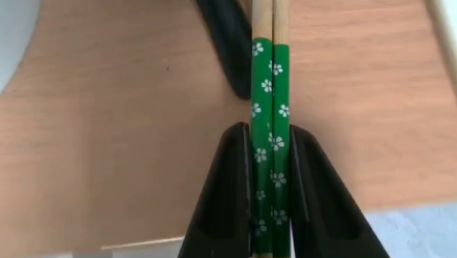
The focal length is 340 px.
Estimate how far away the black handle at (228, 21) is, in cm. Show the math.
Physical size: about 1.9 cm
Edges: (208, 30), (245, 15)
Apparent size = sqrt((245 - 208)^2 + (30 - 15)^2) = 40 px
Distance = focal length * physical size / apparent size = 340 * 1.9 / 40 = 16.1 cm
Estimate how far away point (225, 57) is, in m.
0.160
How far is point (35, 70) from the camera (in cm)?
17.2
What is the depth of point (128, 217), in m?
0.162
